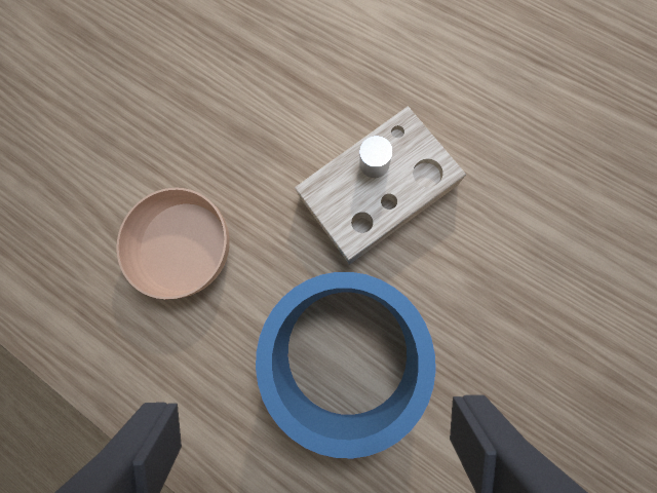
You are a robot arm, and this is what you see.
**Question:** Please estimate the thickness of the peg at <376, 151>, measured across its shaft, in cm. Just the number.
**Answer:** 2

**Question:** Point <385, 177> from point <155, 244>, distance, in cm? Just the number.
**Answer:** 16

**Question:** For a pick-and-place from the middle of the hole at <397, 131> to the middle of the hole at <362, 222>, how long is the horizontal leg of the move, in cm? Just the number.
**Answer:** 6

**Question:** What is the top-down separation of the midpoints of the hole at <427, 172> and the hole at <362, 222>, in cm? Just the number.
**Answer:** 5

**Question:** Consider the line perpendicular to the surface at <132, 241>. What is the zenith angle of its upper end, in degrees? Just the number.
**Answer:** 71

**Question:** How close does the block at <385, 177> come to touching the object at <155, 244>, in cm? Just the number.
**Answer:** 5

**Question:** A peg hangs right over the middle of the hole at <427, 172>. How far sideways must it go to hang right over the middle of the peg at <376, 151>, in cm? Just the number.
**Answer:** 3

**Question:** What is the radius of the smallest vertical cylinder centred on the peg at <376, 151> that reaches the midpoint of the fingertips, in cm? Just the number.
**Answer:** 12

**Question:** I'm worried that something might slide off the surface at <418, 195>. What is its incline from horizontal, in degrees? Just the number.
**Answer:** 0

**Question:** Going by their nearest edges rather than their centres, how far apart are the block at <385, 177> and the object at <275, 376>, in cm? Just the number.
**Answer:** 1

